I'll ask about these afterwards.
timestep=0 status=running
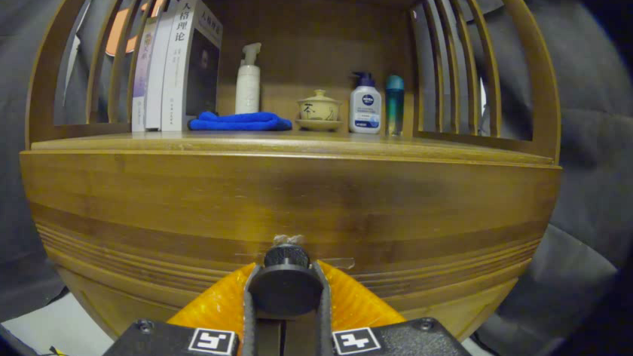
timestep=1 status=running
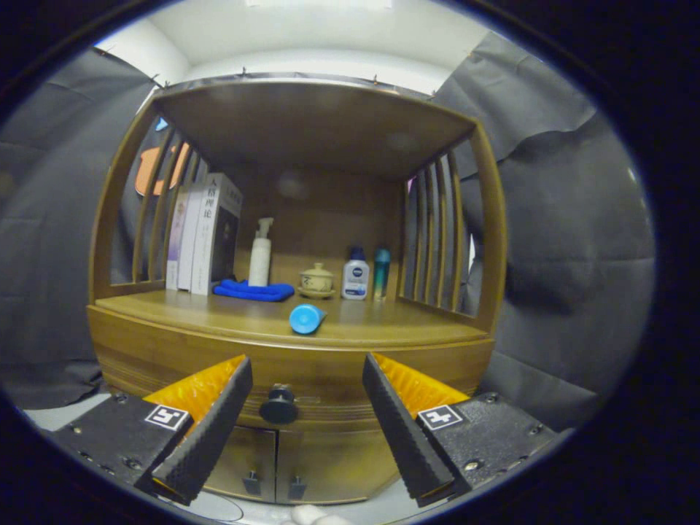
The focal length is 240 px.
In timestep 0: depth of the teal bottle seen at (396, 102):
0.46 m.
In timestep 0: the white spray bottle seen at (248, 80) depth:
0.40 m.
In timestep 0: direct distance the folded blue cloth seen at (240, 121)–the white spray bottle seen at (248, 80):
0.13 m.
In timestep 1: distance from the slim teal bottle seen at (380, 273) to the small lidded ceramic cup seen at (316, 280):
0.18 m.
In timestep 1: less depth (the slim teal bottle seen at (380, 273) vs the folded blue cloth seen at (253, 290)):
The folded blue cloth.
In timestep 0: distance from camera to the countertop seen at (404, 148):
0.15 m.
